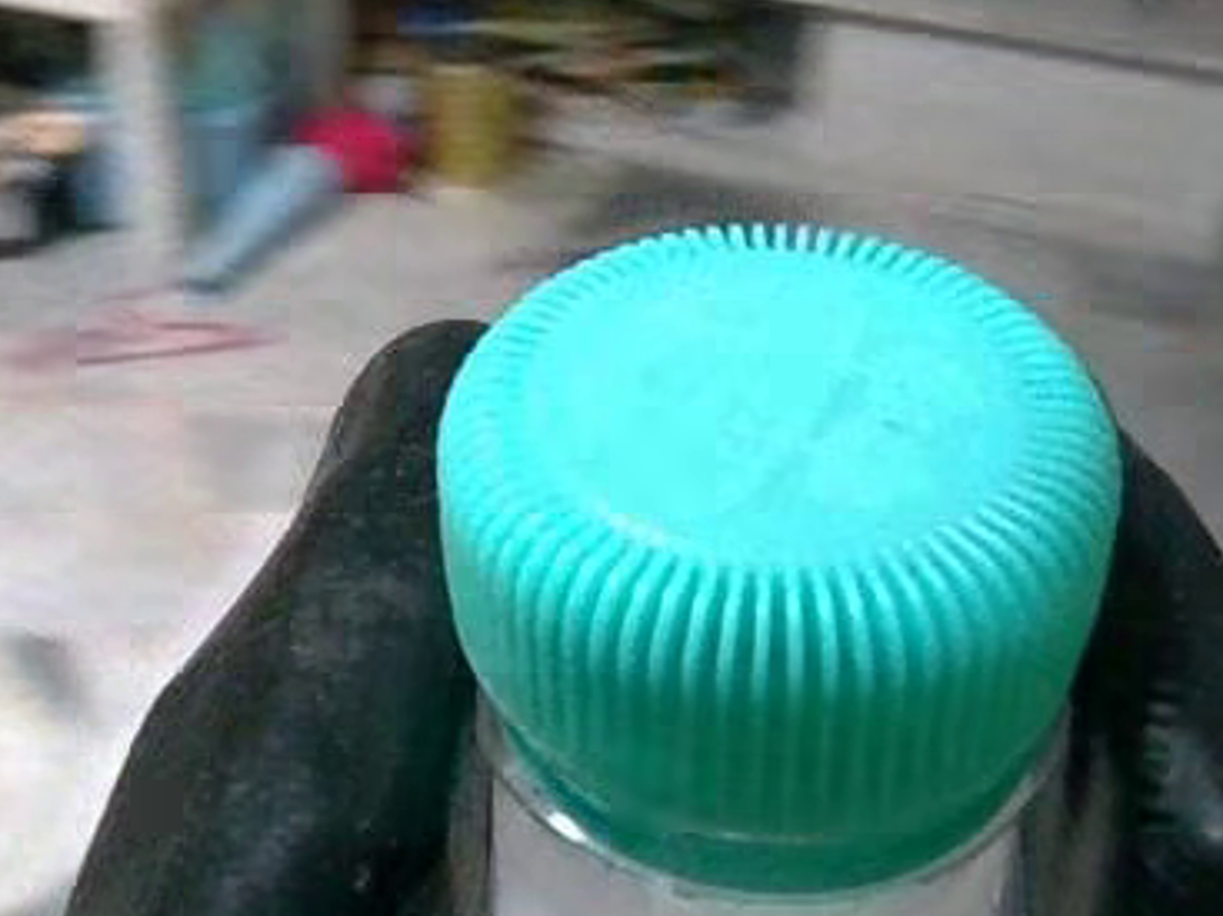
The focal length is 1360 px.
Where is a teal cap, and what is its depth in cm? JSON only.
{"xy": [784, 484], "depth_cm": 6.0}
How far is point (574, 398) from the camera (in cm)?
6.4
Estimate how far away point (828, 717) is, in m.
0.057
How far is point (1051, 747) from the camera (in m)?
0.065
